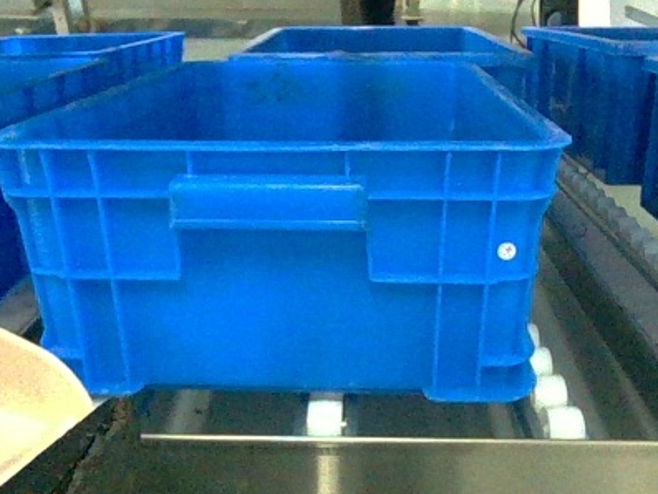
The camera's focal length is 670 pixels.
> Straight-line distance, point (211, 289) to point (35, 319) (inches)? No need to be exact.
The distance is about 7 inches.
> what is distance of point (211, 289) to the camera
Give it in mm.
I'd estimate 387 millimetres.
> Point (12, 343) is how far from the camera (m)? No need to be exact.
Point (12, 343) sits about 0.26 metres away.
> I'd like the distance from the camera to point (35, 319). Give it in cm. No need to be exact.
I'd say 48 centimetres.
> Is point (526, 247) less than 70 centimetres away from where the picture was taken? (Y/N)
Y
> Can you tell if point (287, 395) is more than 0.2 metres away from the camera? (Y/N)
Y
